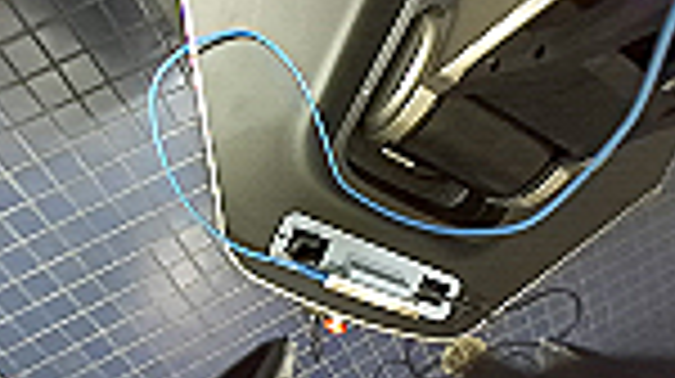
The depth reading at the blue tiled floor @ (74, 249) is 69.8 centimetres.
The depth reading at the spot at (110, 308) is 74.1 centimetres.
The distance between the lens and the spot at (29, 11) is 59.1 centimetres.
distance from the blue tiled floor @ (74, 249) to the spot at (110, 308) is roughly 12.7 centimetres
